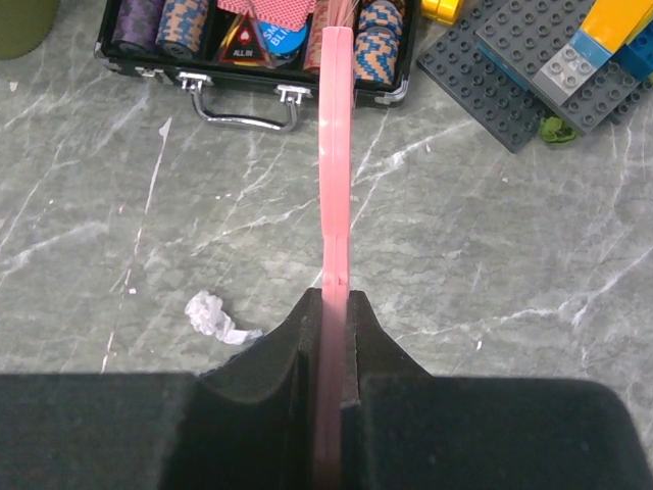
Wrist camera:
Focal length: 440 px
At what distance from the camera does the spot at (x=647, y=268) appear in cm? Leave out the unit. 37.5
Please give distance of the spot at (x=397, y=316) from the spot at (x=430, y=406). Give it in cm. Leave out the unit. 37.6
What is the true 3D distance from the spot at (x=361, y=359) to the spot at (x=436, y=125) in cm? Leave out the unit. 36.9
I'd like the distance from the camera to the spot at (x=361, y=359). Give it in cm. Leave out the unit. 8.7
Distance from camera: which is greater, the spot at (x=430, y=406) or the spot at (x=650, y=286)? spot at (x=650, y=286)
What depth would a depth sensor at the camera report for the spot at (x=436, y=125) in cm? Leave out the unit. 41.6
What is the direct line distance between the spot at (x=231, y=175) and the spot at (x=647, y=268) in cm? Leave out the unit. 39.4
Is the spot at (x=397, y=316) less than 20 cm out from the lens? Nope
